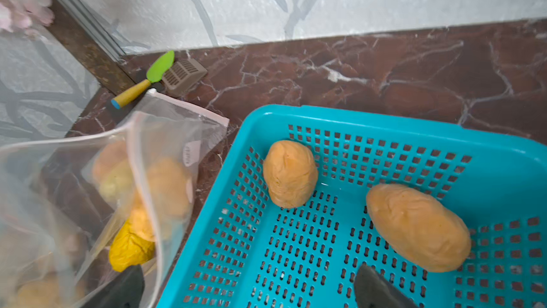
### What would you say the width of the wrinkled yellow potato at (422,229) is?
Roughly 5.8 centimetres.

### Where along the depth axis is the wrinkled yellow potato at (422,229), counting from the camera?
I'd estimate 19.4 centimetres.

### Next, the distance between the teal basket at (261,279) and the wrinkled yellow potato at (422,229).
Around 18.0 centimetres, point to point.

